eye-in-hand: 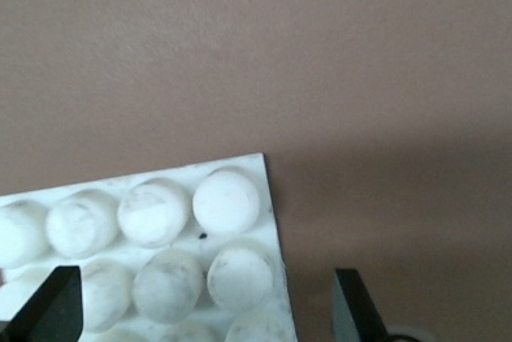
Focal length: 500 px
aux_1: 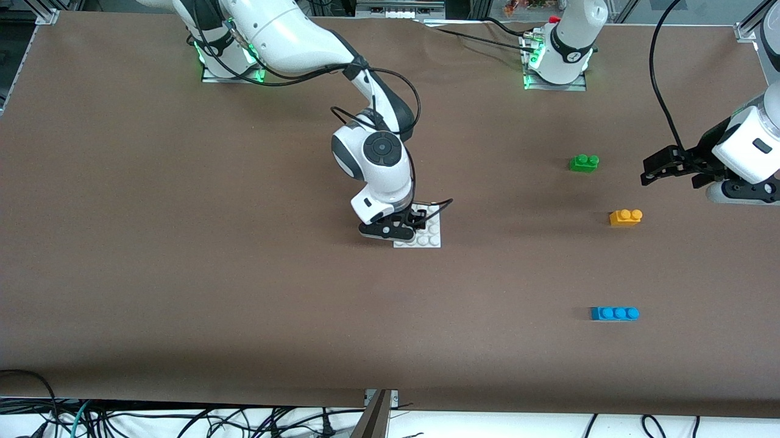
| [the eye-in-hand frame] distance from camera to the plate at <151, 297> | 20.1 centimetres. |
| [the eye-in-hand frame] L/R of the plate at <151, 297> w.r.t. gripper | Left. |
